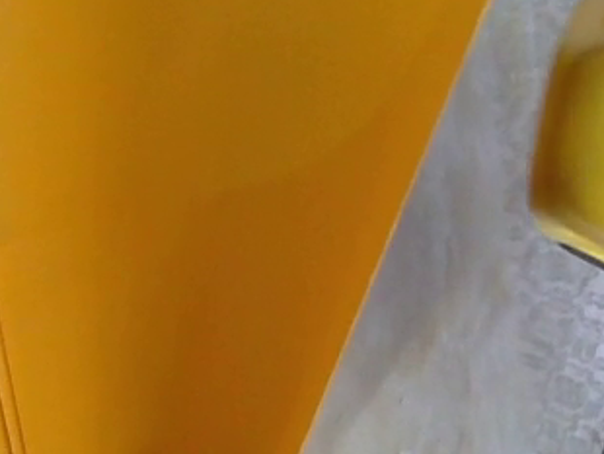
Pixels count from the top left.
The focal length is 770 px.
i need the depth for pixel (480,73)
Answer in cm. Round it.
The camera is separated from pixel (480,73) by 24 cm.

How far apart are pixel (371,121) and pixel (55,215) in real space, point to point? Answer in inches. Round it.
A string stretched from pixel (371,121) to pixel (55,215) would measure 2 in.

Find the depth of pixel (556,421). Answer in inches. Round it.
The z-distance from the camera to pixel (556,421) is 12 in.

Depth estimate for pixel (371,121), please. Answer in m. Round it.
Seen from the camera, pixel (371,121) lies at a depth of 0.11 m.

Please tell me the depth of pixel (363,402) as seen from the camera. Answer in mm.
The range from the camera to pixel (363,402) is 155 mm.

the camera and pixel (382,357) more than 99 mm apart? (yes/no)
Yes

